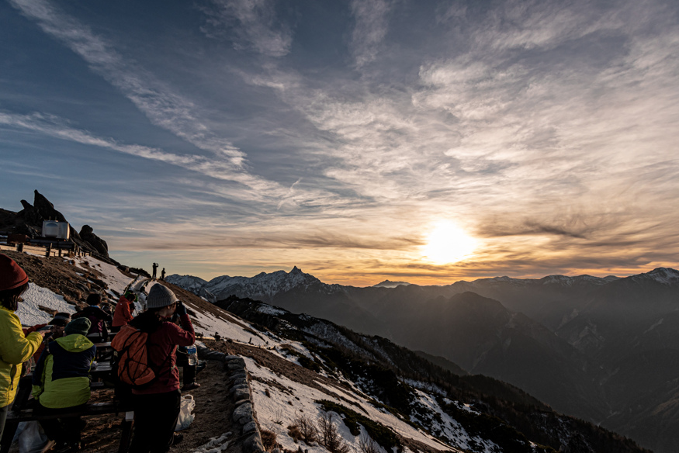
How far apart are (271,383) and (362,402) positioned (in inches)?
685

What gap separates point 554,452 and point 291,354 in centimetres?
3942

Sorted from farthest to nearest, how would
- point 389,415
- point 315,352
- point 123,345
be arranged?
point 315,352, point 389,415, point 123,345

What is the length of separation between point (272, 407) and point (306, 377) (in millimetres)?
14597

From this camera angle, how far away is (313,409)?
14763 millimetres

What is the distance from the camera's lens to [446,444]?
33.0 metres

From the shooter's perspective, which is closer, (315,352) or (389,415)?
(389,415)

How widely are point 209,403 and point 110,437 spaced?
2.37 m

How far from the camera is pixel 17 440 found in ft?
22.3

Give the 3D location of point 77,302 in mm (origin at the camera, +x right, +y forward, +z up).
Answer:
(-16075, 20119, -4718)

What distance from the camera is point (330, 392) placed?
911 inches

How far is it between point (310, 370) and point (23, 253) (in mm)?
26605

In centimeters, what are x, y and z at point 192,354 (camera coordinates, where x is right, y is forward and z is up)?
(-375, 835, -328)

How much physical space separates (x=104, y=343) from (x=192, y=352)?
3034mm

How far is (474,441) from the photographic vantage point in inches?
1751

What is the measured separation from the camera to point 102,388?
24.1 feet

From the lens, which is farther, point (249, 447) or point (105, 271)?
point (105, 271)

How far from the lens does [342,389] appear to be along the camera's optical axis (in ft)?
101

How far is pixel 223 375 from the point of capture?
11.4 metres

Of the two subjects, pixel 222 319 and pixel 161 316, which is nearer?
pixel 161 316

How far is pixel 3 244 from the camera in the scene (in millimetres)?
28274

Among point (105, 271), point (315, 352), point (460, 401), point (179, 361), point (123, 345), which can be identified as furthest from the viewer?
point (460, 401)

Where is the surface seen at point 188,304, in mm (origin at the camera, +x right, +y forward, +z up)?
(-17299, 37627, -9016)
